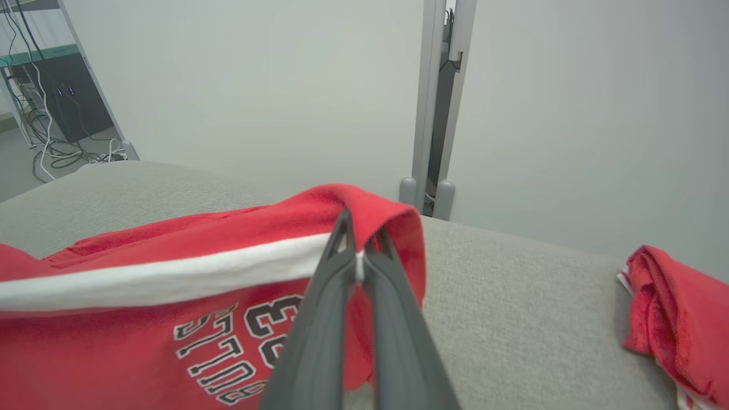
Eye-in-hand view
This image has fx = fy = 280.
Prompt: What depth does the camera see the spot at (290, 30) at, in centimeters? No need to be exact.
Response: ~57 centimeters

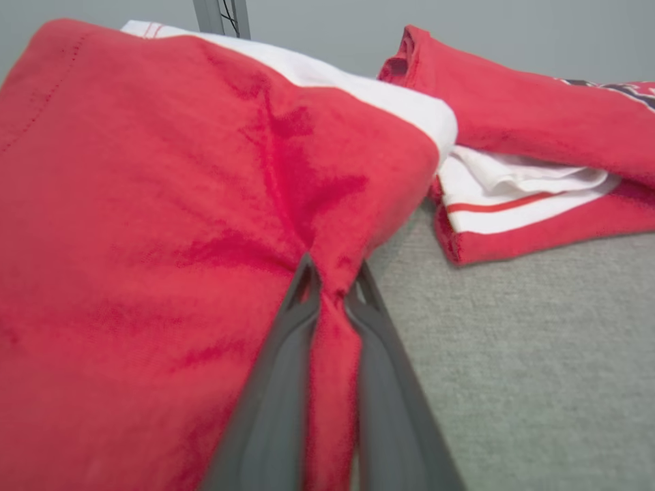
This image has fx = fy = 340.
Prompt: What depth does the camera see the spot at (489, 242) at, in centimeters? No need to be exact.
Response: ~14 centimeters

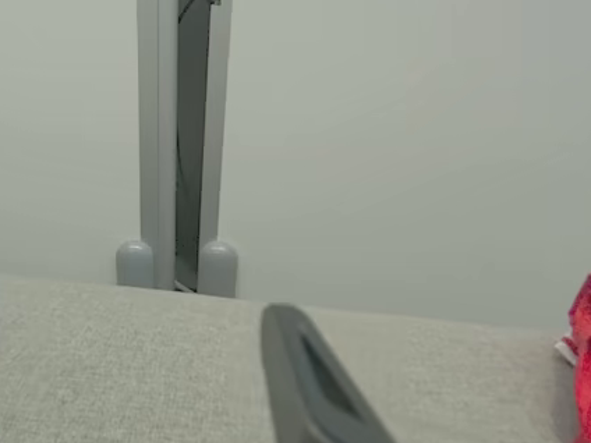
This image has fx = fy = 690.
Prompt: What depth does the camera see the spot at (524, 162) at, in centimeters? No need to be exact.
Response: ~69 centimeters

